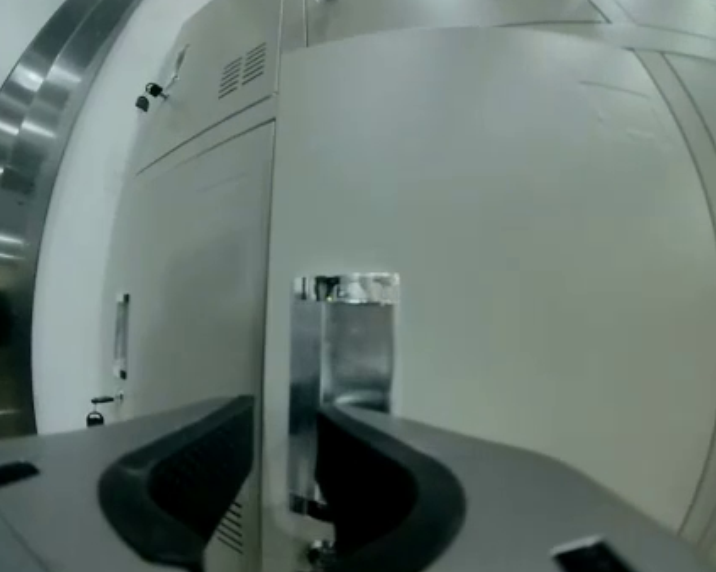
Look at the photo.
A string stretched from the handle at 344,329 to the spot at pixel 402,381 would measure 4.3 cm.
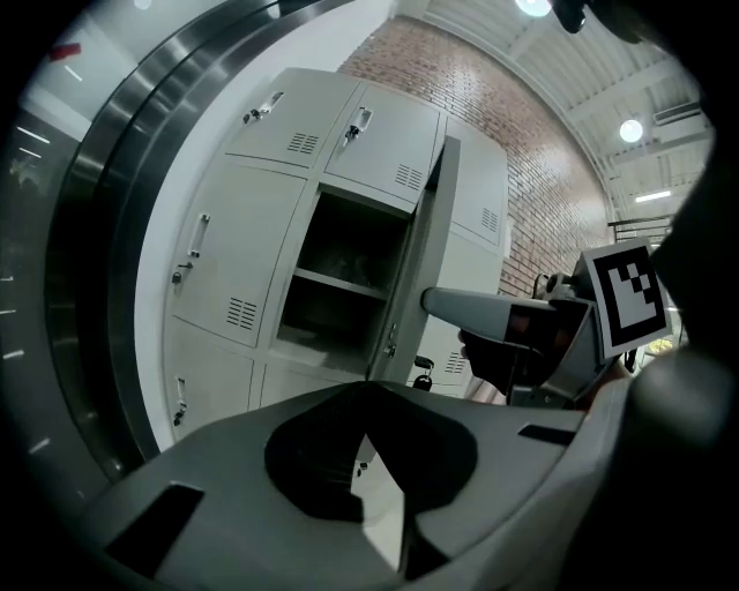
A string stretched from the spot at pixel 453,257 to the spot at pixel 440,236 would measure 32.0 cm.
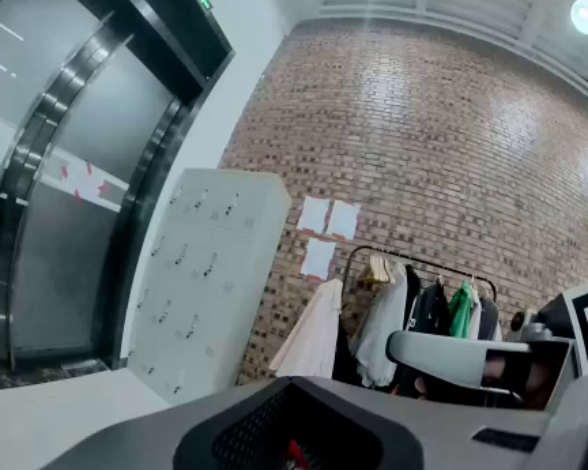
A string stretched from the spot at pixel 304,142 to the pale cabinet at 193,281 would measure 160.1 cm.
